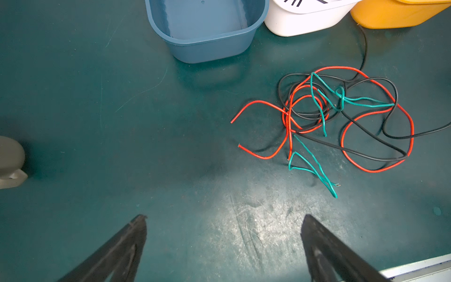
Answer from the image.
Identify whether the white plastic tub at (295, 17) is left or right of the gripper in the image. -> right
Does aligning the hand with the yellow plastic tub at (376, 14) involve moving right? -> yes
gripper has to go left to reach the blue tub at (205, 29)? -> yes
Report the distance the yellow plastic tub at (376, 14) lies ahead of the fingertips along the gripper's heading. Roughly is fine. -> 0.24 metres
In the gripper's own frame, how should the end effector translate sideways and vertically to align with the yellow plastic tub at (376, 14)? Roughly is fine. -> right by 0.25 metres, then up by 0.14 metres
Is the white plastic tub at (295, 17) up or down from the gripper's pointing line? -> up
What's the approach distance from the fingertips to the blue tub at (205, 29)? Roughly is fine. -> 0.26 metres
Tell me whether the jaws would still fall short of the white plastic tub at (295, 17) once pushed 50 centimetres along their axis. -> no
